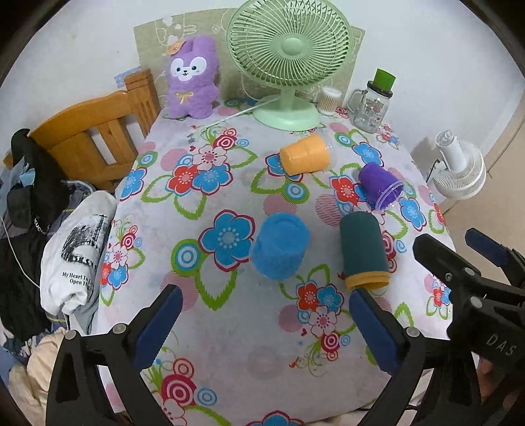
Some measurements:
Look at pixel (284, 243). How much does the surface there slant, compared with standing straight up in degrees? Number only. 87
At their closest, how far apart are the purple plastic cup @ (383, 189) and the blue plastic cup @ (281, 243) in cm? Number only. 17
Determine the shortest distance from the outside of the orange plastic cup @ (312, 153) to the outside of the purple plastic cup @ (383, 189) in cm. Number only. 7
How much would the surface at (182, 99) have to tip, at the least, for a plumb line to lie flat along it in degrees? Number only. 10
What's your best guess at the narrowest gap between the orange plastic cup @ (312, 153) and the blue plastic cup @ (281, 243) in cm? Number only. 13
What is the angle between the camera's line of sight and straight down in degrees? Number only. 32
